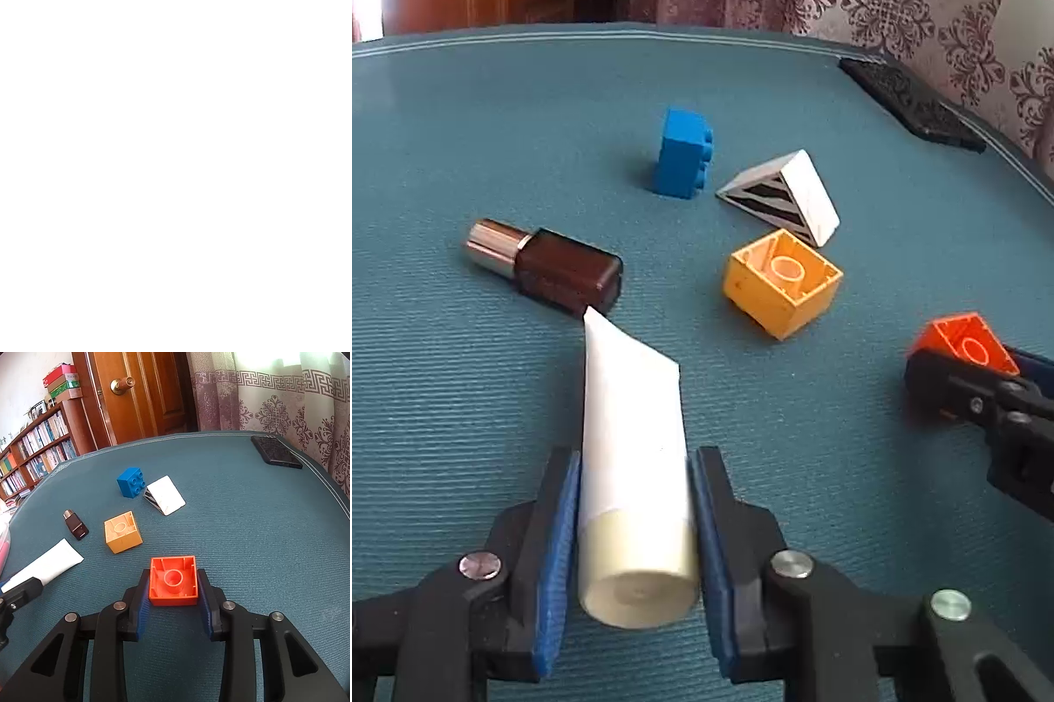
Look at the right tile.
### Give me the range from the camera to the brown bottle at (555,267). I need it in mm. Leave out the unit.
184

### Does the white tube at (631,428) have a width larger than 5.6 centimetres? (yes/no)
No

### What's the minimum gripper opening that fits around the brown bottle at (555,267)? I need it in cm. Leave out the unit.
2.6

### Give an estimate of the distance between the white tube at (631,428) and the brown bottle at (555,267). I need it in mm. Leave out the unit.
85

